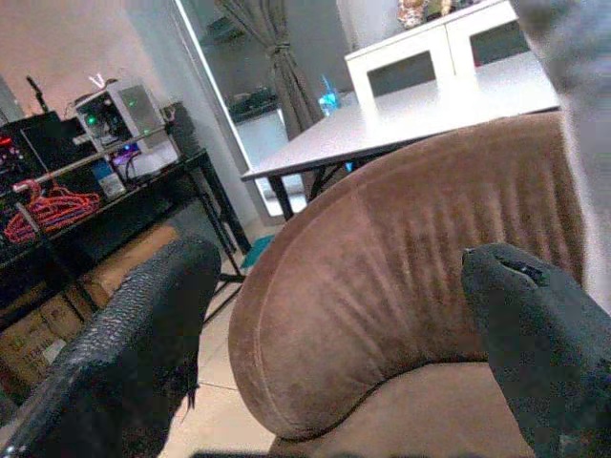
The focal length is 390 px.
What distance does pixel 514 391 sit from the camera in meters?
0.080

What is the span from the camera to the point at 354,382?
2.215 feet

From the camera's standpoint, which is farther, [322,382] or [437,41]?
[437,41]

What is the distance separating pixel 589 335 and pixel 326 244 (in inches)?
24.32

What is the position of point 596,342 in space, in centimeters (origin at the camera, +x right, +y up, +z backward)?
(4.5, -1.8, -6.0)

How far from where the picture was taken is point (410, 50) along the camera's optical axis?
4.296 feet

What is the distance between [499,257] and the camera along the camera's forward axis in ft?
0.287

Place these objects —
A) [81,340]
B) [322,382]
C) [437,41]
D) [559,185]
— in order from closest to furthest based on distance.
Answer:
[81,340] → [559,185] → [322,382] → [437,41]

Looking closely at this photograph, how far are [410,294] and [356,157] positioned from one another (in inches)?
13.37

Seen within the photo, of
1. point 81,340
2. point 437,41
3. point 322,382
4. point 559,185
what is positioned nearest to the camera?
point 81,340

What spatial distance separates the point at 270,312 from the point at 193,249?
0.561m

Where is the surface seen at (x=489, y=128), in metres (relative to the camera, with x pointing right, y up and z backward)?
(0.302, 0.168, -0.650)

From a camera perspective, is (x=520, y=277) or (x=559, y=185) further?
(x=559, y=185)

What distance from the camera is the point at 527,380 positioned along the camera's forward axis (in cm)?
7.4

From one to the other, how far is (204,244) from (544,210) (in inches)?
23.56

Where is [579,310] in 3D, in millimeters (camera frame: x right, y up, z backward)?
(46, -14, -66)

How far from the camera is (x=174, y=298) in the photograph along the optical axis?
2.91 inches

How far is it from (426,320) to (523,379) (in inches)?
24.83

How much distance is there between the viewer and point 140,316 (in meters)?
0.065

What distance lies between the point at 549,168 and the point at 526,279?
23.01 inches

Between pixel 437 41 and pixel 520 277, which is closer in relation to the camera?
pixel 520 277

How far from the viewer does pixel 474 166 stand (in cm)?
62.6

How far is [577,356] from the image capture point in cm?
6.1
